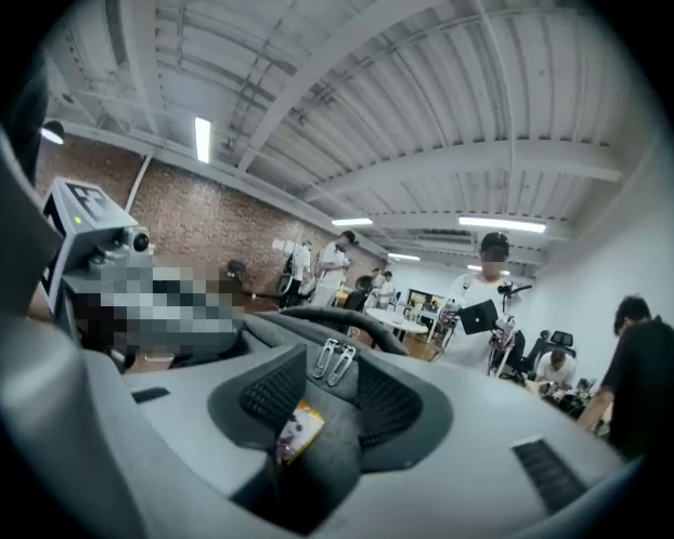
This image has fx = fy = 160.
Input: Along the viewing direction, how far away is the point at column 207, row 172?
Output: 2.59 m from the camera.
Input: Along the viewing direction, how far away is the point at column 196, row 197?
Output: 2.70 m from the camera.
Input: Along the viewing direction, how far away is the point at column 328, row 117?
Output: 1.57 m from the camera.
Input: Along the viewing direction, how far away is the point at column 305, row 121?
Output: 1.69 m from the camera.
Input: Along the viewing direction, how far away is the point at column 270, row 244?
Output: 4.01 m from the camera.
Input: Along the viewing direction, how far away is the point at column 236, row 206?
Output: 3.30 m from the camera.
